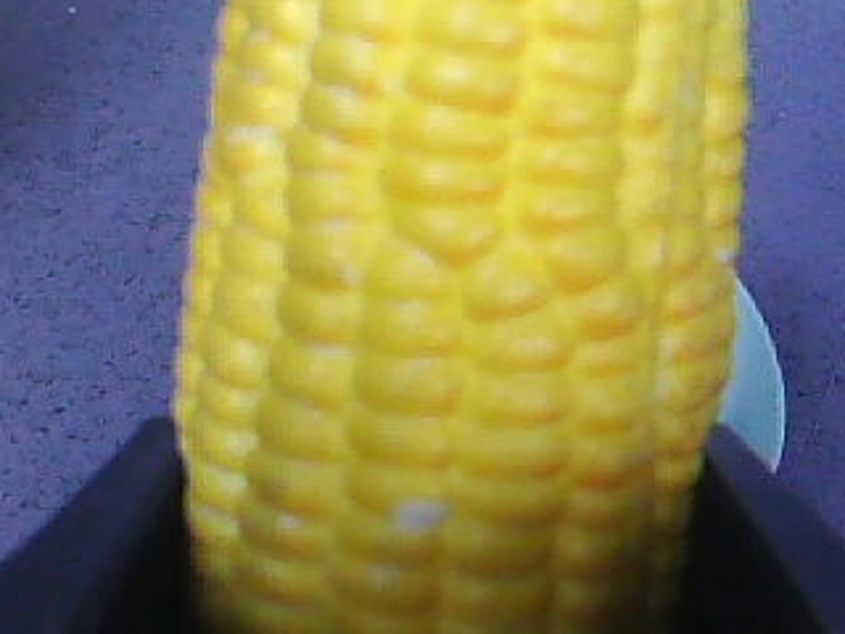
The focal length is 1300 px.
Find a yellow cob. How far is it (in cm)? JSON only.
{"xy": [460, 310], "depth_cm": 9.3}
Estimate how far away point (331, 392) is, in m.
0.094
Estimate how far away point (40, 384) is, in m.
0.480
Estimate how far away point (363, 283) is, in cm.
9.3
